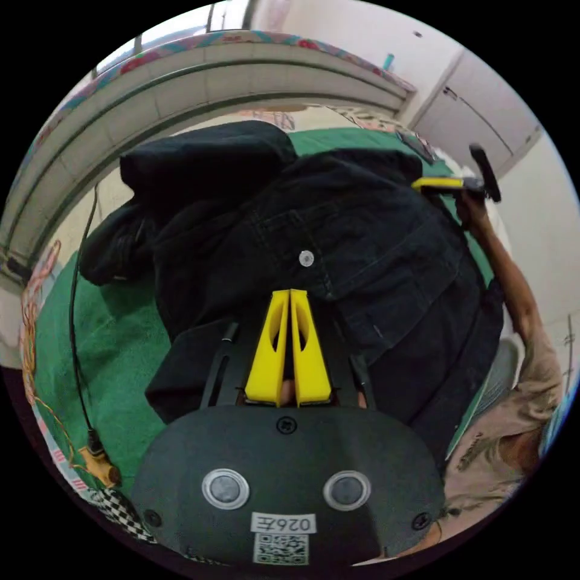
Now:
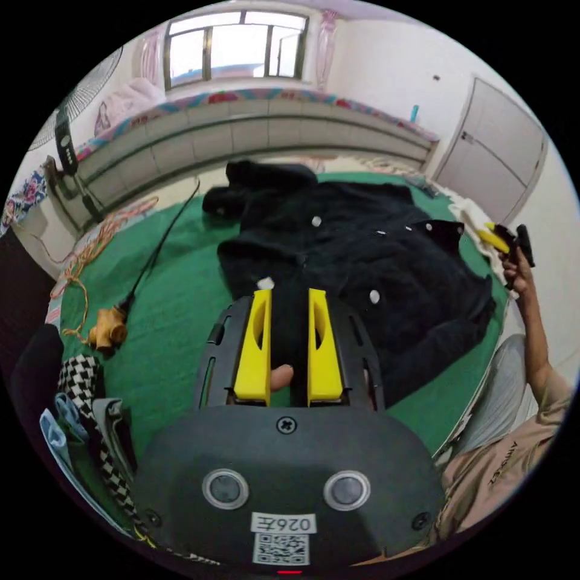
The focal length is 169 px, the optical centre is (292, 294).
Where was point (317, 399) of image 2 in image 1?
on the gripper
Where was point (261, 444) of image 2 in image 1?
on the gripper
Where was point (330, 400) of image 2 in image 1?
on the gripper
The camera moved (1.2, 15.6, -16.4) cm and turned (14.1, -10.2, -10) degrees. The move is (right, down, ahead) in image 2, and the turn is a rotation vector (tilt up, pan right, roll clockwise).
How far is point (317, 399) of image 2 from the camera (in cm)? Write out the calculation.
Same point in image 1: it moves with the camera, so can't triangulate
Depth ≈ 6.2 cm
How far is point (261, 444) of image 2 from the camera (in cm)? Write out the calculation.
Same point in image 1: it moves with the camera, so can't triangulate
Depth ≈ 4.0 cm
